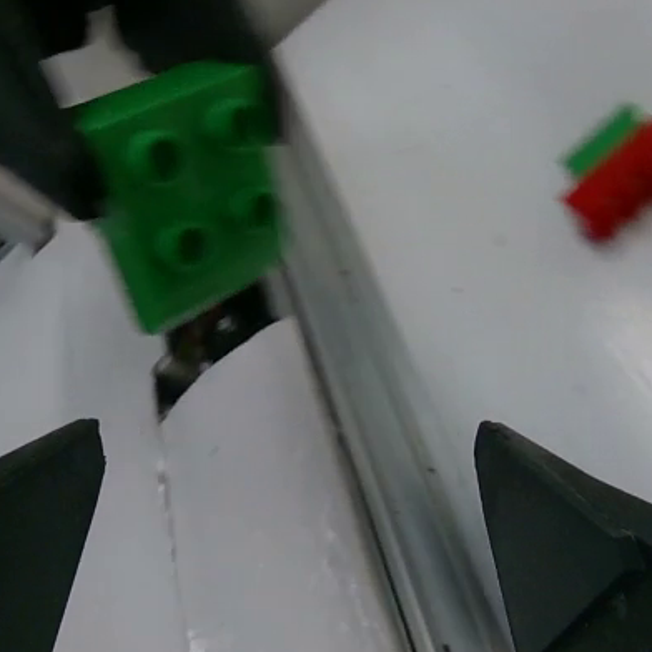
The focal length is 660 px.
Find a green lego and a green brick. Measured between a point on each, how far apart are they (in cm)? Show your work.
Green lego: at (192, 230), depth ≈ 12.3 cm
Green brick: at (621, 123), depth ≈ 35.2 cm
Difference across the image ≈ 21.5 cm
Depth difference = 35.2 - 12.3 = 22.9 cm
Total distance = √(difference across the image² + depth difference²) = √(21.5² + 22.9²) = 31.4 cm
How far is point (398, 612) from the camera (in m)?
0.35
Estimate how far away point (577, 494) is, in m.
0.10
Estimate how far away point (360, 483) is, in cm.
39.9
